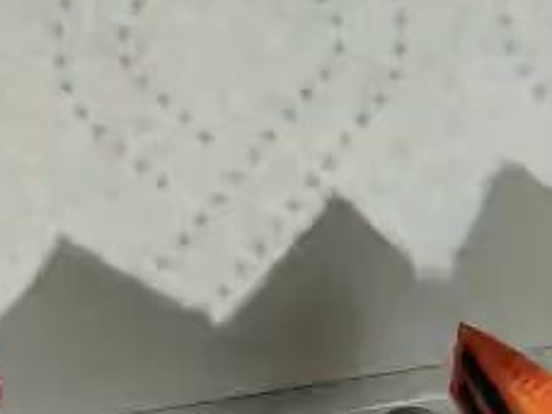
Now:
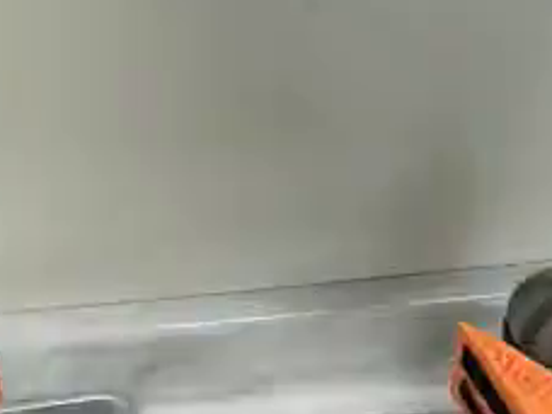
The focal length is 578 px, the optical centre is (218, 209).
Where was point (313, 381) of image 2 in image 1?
out of view
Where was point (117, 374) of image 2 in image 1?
out of view
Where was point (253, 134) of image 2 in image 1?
[120, 272]
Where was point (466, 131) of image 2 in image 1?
[331, 258]
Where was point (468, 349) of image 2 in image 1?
on the gripper
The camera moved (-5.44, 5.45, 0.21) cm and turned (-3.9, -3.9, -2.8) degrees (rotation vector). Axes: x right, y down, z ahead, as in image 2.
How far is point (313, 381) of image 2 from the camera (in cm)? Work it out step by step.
In image 1: out of view, so can't triangulate
Depth ≈ 44.0 cm
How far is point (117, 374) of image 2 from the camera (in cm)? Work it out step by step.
In image 1: out of view, so can't triangulate
Depth ≈ 43.6 cm
